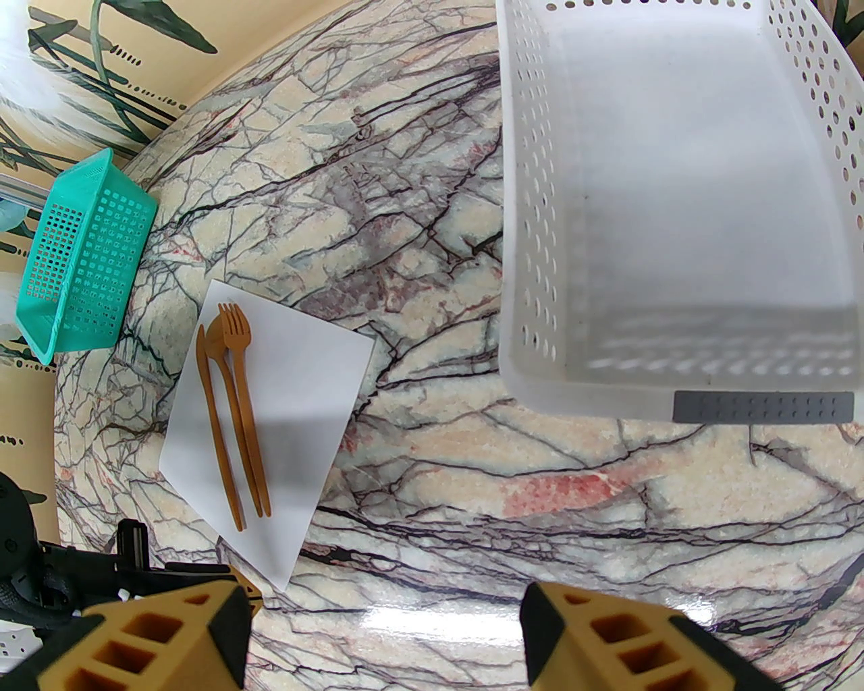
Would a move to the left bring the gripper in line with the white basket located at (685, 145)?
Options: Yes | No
No
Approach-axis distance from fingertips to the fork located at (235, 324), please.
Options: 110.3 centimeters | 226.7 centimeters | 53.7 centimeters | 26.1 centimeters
26.1 centimeters
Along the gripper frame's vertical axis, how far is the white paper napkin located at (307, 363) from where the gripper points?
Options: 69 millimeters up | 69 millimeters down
69 millimeters down
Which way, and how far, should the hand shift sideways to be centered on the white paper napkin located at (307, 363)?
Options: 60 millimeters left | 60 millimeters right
60 millimeters left
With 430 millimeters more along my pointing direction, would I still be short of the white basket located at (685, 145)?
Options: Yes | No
No
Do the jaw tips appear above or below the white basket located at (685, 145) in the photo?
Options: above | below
below
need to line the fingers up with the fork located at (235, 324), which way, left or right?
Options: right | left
left
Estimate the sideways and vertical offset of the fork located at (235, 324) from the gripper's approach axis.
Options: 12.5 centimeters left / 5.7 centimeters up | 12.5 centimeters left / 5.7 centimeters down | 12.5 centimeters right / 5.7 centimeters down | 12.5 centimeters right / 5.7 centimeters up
12.5 centimeters left / 5.7 centimeters down
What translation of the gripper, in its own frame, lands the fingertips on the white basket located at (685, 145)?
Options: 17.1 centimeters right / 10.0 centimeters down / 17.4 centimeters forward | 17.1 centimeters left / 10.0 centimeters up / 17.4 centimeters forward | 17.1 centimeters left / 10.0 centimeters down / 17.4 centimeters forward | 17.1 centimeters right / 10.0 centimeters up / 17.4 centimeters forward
17.1 centimeters right / 10.0 centimeters up / 17.4 centimeters forward
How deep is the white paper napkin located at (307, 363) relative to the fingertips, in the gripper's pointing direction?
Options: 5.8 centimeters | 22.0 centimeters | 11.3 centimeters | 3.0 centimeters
22.0 centimeters
